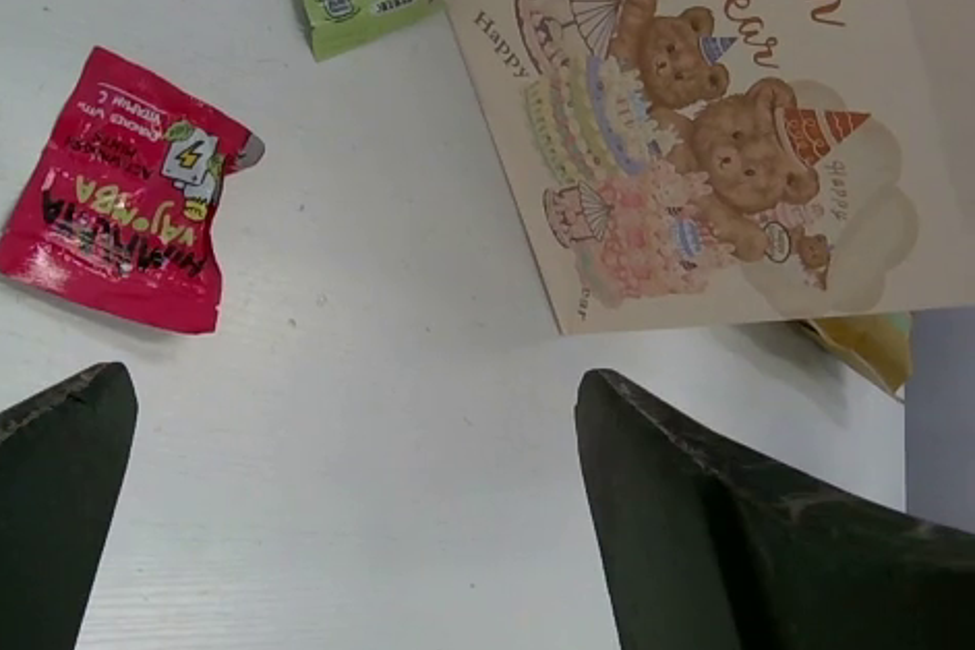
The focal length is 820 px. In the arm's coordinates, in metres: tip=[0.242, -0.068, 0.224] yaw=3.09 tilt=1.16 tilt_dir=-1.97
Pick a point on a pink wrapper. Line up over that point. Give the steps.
Pink wrapper: at (129, 193)
Spot straight below the gripper: (39, 405)
Offset right in the picture ≈ 0.028 m
Offset up in the picture ≈ 0.088 m
Picture right, in the arm's axes = (cos(yaw), sin(yaw)) = (cos(3.09), sin(3.09)) = (-0.999, 0.052)
Picture up, in the arm's axes = (-sin(yaw), cos(yaw)) = (-0.052, -0.999)
Move = offset right * picture right + offset up * picture up = 0.028 * (-0.999, 0.052) + 0.088 * (-0.052, -0.999) = (-0.033, -0.086) m
New position = tip + move = (0.242, -0.068) + (-0.033, -0.086) = (0.209, -0.154) m
Distance to move = sqrt((-0.033)^2 + (-0.086)^2) = 0.092 m
Lined up before moving (within 0.02 m)? 0.092 >= 0.02, so no
